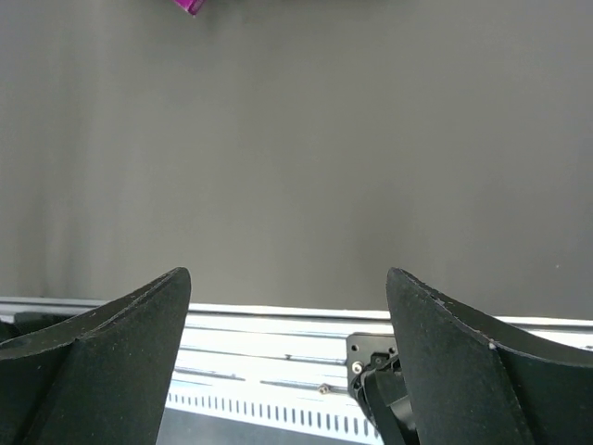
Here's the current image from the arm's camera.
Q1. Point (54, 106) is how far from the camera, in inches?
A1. about 25.0 inches

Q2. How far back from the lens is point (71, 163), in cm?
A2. about 60.8 centimeters

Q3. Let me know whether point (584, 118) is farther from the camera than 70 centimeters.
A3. no

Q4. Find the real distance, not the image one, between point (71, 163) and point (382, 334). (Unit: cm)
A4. about 56.5 centimeters

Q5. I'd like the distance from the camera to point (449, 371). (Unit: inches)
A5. about 3.5 inches

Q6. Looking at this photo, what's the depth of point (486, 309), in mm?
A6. about 354 millimeters

